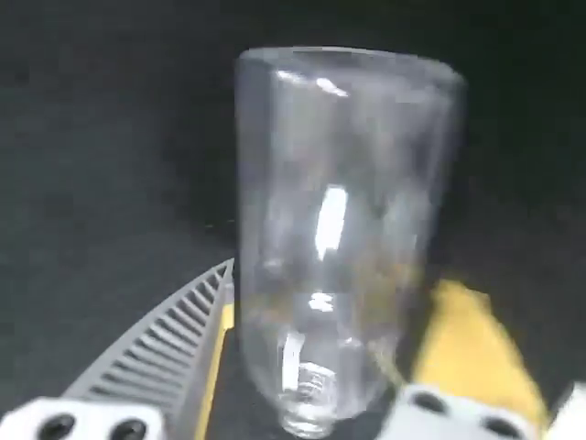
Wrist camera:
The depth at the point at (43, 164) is 11.7 cm.
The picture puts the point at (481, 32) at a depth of 10.9 cm.
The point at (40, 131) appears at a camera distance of 11.4 cm.
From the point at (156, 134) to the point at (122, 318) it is 6.6 cm.
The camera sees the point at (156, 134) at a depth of 11.5 cm.
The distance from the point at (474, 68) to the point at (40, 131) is 11.9 cm.
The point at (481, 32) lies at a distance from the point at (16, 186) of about 13.4 cm.
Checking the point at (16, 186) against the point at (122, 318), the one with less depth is the point at (16, 186).
